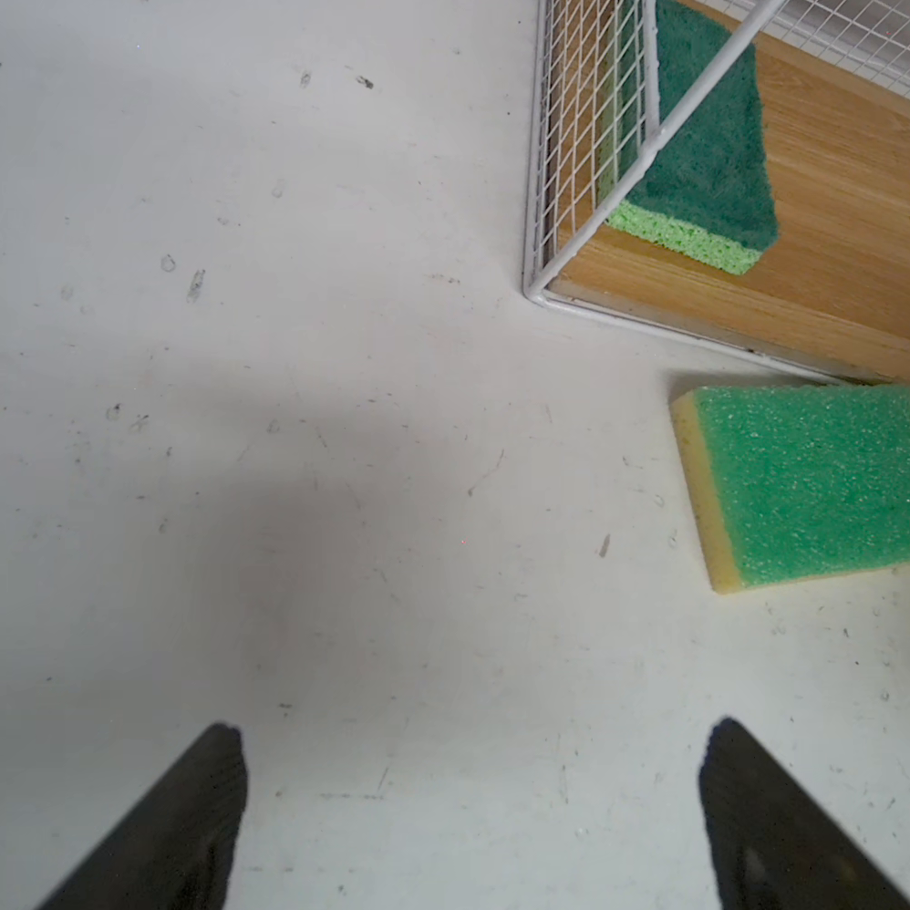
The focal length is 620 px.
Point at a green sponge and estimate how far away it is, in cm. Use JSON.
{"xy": [816, 484], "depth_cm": 23.2}
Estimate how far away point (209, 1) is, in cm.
23.8
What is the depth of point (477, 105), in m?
0.267
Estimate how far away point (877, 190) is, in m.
0.325
